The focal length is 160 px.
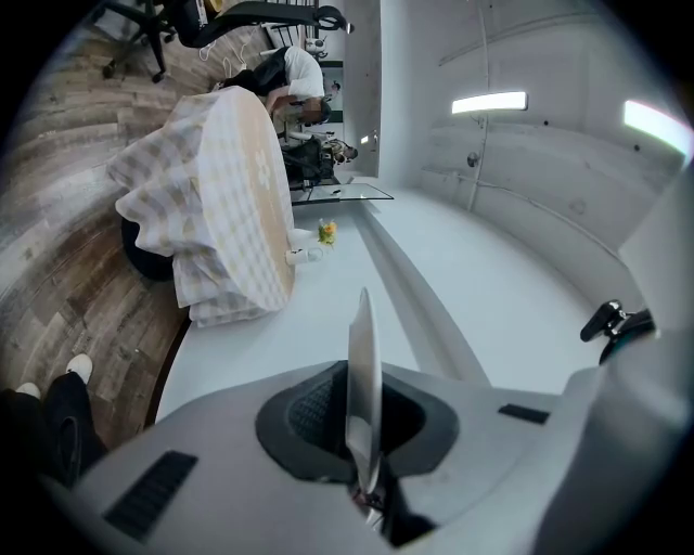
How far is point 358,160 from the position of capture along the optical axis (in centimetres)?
472.1

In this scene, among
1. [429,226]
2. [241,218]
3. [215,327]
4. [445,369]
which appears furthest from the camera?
[429,226]

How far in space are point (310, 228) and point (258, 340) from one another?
1361 mm

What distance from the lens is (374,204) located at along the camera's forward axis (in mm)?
1959

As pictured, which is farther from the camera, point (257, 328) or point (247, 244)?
point (257, 328)

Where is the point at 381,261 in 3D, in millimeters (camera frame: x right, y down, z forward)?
(243, -114, 1218)

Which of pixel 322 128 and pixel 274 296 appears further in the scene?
pixel 322 128

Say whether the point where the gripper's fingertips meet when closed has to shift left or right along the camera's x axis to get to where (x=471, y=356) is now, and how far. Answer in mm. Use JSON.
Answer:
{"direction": "right", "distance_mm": 458}

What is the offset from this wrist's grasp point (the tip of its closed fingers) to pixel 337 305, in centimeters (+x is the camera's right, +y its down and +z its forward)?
(-7.0, 10.4, 78.6)

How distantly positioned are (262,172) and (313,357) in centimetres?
83.8

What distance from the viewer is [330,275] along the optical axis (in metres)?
1.102

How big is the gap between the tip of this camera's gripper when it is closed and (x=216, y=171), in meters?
0.488

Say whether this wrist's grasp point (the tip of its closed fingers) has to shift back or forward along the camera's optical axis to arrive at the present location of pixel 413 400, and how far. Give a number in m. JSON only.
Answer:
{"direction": "back", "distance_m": 0.051}

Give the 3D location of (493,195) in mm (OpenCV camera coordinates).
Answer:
(1811, -1017, 1524)

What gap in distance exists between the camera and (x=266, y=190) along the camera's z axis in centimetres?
63.8

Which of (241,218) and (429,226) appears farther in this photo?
(429,226)

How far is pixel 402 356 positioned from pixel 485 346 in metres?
0.344

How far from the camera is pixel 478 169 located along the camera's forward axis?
1.592m

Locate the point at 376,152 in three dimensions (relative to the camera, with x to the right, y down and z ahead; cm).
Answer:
(55.2, -247.8, 277.1)

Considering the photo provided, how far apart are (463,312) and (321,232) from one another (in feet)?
2.883

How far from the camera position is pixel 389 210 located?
68.92 inches

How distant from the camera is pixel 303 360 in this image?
64.9 centimetres

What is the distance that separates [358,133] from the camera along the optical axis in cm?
415.3

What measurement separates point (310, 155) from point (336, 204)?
3.238ft

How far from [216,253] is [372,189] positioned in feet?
7.114

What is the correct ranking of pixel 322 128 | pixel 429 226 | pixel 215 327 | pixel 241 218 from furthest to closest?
1. pixel 322 128
2. pixel 429 226
3. pixel 215 327
4. pixel 241 218

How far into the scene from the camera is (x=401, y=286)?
1.003 meters
